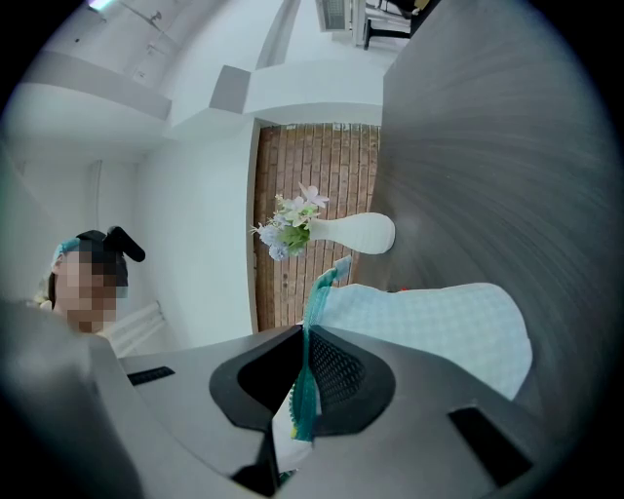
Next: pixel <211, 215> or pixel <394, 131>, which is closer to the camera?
Pixel <394, 131>, it seems.

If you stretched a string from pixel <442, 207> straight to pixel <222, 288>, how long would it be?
It's about 122.9cm.

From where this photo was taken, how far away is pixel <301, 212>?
I'd say 29.4cm.

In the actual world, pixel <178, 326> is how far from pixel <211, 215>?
approx 138.3cm

